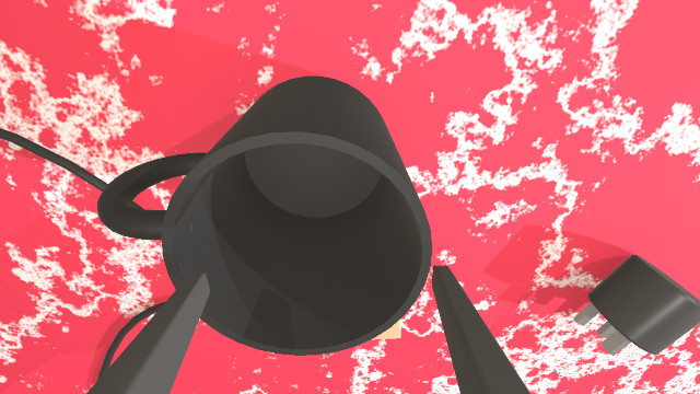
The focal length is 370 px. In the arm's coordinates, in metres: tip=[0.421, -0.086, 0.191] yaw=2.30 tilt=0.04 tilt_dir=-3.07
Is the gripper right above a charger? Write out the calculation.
Charger: pixel (641, 308)
Spot straight below the gripper: (327, 160)
Gap right in the image ≈ 0.170 m
Gap up in the image ≈ -0.082 m
Image right, in the arm's axes = (cos(yaw), sin(yaw)) = (cos(2.30), sin(2.30)) = (-0.666, 0.746)
Image up, in the arm's axes = (-sin(yaw), cos(yaw)) = (-0.746, -0.666)
Move = gap right * image right + gap up * image up = 0.170 * (-0.666, 0.746) + (-0.082) * (-0.746, -0.666) = (-0.052, 0.181) m
Goal = tip + move = (0.421, -0.086) + (-0.052, 0.181) = (0.369, 0.095) m
Distance to move = sqrt((-0.052)^2 + 0.181^2) = 0.188 m
Lined up (within 0.02 m)? 0.188 >= 0.02, so no
